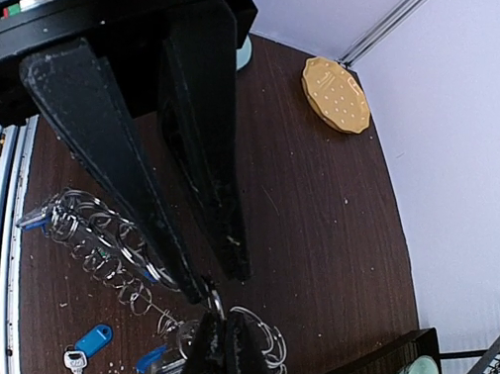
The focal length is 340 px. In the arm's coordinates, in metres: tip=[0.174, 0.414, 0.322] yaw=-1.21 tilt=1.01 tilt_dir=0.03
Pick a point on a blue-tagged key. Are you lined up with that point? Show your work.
Blue-tagged key: at (100, 336)
Where the gripper would land if it went straight down: (99, 319)
Gap right in the picture ≈ 0.002 m
Gap up in the picture ≈ -0.021 m
Picture right, in the arm's axes = (cos(yaw), sin(yaw)) = (cos(-1.21), sin(-1.21)) = (0.353, -0.936)
Picture up, in the arm's axes = (-sin(yaw), cos(yaw)) = (0.936, 0.353)
Move = gap right × picture right + gap up × picture up = 0.002 × (0.353, -0.936) + (-0.021) × (0.936, 0.353) = (-0.019, -0.009) m
New position = tip + move = (0.174, 0.414) + (-0.019, -0.009) = (0.155, 0.405) m
Length of the move = √((-0.019)² + (-0.009)²) = 0.021 m
Lined up (within 0.02 m)? 0.021 ≥ 0.02, so no
